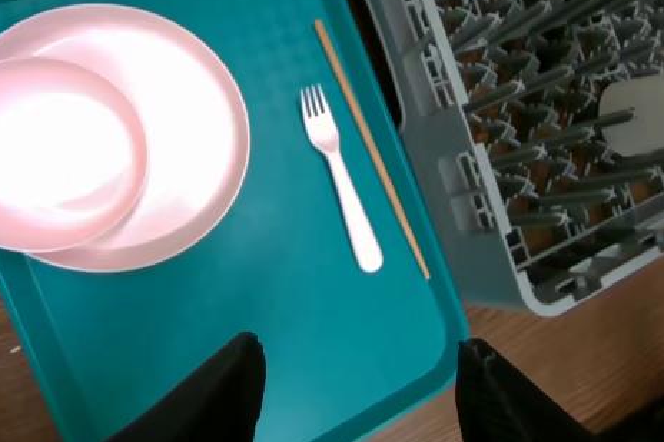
Query: how far is the fork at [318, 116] off the gripper centerline, left or right (centimeters)? No need to be exact.
Result: 4 centimetres left
Query: How far the fingers are from the teal tray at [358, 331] (centimeters)? No need to be exact.
Result: 30 centimetres
Query: After going 44 centimetres forward, am I still short of the chopstick? Answer yes or no.
Result: no
Query: How should I move — left/right, up/down — so the gripper aims at the chopstick (centimeters)? No need to be exact.
Result: 4 centimetres left, 3 centimetres up
